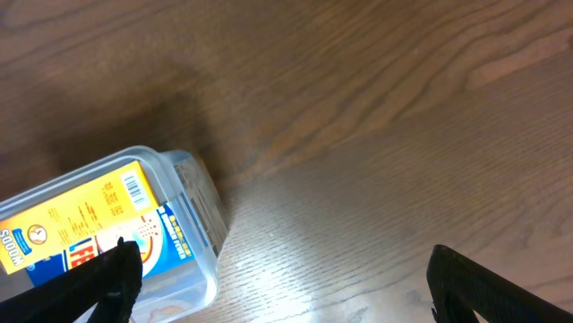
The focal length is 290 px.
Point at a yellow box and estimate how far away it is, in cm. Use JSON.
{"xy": [114, 198], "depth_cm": 21.8}
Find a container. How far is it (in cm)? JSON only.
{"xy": [180, 291], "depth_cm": 25.7}
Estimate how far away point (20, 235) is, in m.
0.225
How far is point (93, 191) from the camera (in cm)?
21.7
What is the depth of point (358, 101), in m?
0.291
